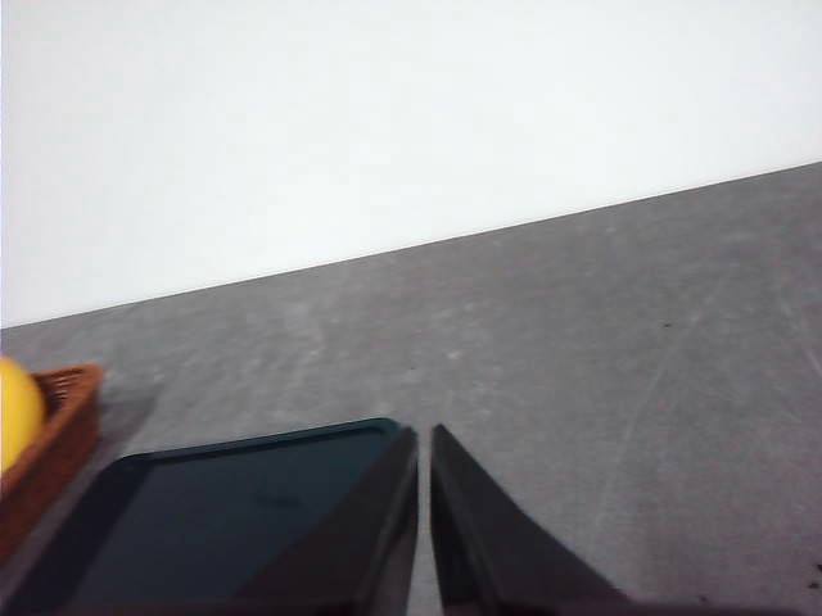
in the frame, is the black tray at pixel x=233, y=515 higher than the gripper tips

no

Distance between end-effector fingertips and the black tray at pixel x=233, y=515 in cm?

around 34 cm

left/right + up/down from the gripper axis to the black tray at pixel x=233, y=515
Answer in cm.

left by 13 cm / down by 22 cm

